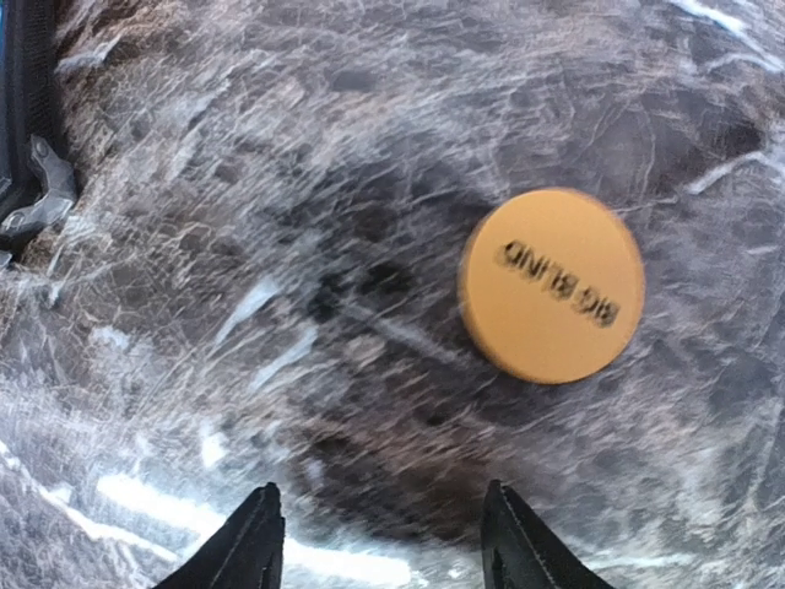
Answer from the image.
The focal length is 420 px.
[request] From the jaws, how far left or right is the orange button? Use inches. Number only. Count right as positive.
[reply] 1.6
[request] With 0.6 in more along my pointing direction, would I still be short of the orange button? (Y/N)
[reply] Y
